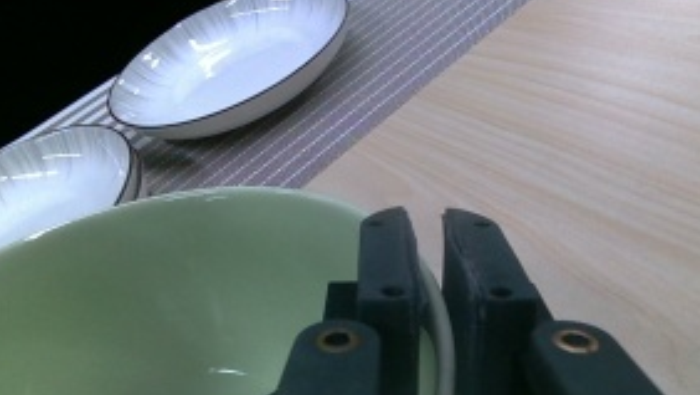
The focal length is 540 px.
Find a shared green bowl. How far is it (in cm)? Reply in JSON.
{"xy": [132, 314], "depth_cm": 17.4}
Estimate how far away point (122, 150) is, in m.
0.302
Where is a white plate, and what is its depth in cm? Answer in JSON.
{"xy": [239, 58], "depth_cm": 43.5}
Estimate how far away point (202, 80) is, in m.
0.427
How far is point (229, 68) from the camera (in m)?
0.428
